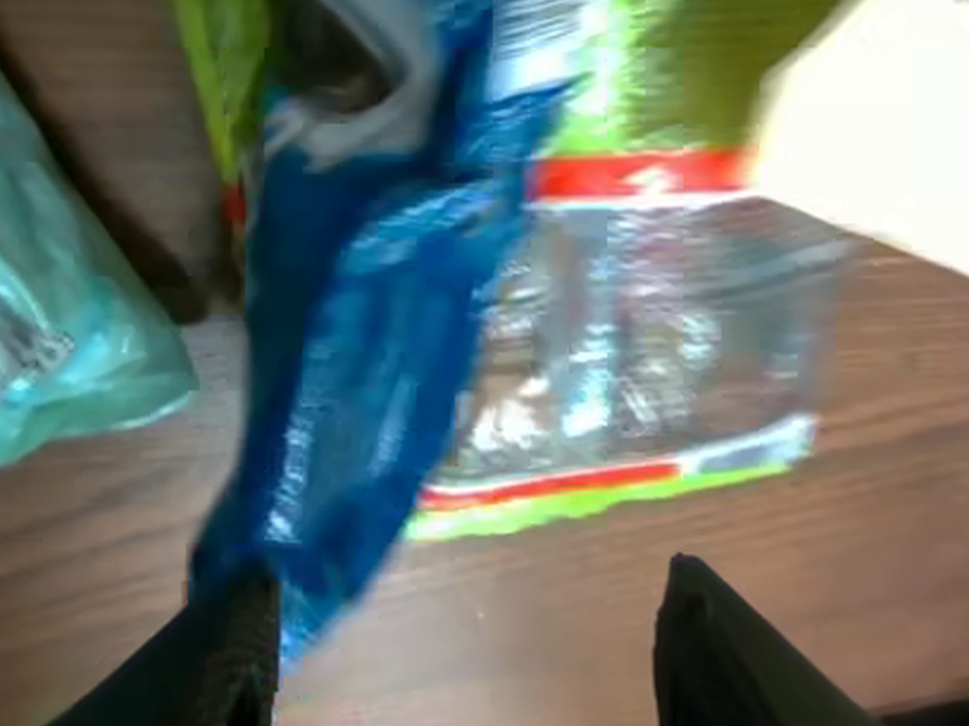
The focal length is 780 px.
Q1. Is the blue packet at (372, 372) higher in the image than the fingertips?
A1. Yes.

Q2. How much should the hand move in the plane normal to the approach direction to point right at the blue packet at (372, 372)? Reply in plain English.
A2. 0.4 inches left and 0.7 inches up in the gripper frame.

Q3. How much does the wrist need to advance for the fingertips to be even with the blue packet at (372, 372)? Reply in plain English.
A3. Estimated 1.0 inches.

